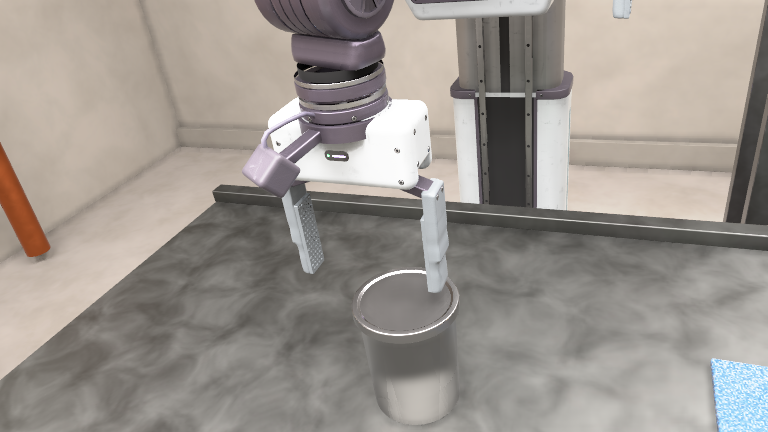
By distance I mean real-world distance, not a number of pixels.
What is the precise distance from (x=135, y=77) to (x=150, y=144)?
38.3 centimetres

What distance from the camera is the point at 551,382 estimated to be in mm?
528

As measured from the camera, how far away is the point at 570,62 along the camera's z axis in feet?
8.326

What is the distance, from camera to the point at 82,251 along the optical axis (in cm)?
260.7

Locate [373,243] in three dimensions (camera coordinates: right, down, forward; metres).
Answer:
(-0.014, 0.036, 0.769)

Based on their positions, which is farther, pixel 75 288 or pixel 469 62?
pixel 75 288

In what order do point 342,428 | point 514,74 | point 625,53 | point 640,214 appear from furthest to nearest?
point 625,53
point 640,214
point 514,74
point 342,428

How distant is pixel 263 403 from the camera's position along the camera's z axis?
551 millimetres

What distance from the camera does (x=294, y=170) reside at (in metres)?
0.371

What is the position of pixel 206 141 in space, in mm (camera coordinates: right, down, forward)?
(-1067, -448, 3495)

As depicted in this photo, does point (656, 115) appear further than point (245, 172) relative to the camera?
Yes

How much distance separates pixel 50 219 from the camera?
282.2 cm

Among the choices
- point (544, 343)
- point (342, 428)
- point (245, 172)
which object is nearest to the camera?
point (245, 172)

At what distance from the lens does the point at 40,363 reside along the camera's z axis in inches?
25.33

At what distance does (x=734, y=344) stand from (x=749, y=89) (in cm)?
77.6

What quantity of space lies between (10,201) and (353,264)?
2.235 m

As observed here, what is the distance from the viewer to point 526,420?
19.53 inches

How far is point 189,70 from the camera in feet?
10.929

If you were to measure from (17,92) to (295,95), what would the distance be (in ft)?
4.233

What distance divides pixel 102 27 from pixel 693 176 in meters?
2.940

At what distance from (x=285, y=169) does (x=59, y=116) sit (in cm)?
292.0

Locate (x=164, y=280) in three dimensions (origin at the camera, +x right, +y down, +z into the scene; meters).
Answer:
(-0.285, 0.084, 0.756)

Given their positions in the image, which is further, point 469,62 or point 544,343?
point 469,62
